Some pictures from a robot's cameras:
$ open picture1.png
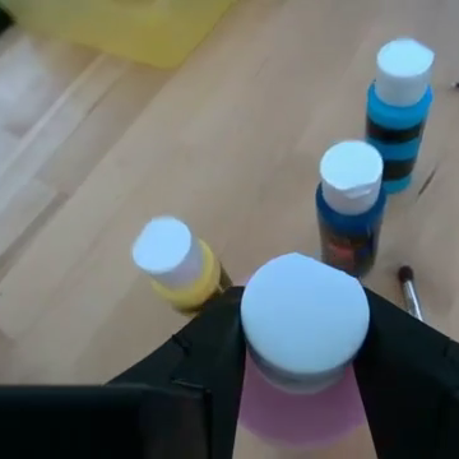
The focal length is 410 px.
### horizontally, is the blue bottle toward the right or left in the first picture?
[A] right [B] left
A

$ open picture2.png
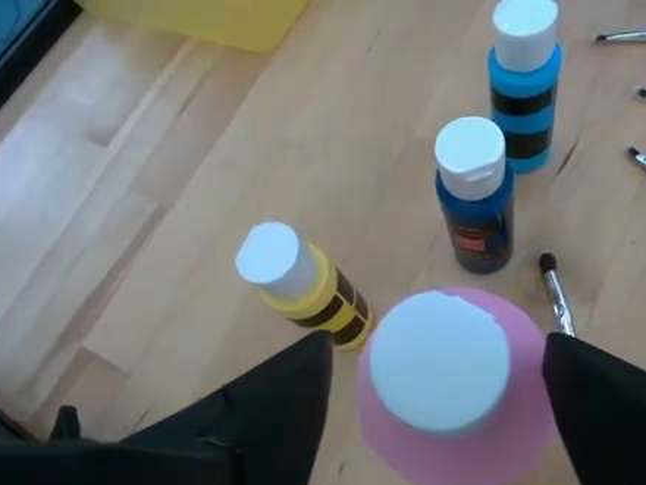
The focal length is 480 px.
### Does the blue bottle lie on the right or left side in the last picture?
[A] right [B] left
A

